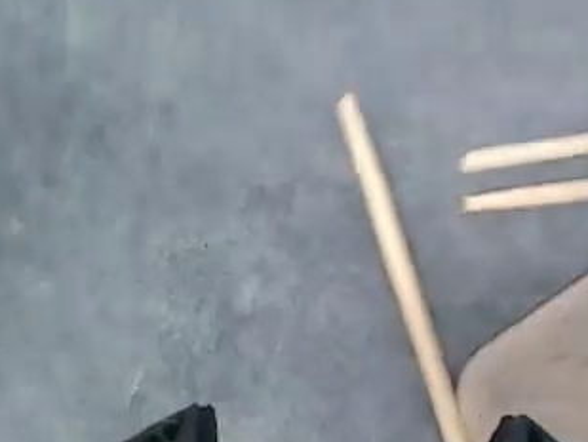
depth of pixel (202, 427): 13 cm
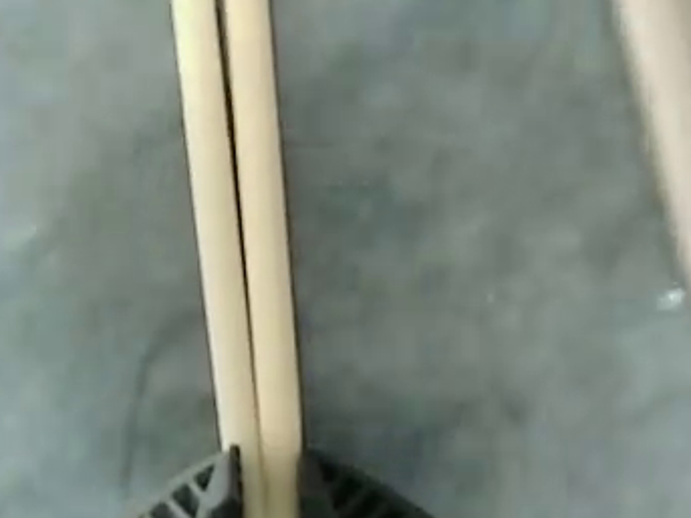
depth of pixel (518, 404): 12 cm
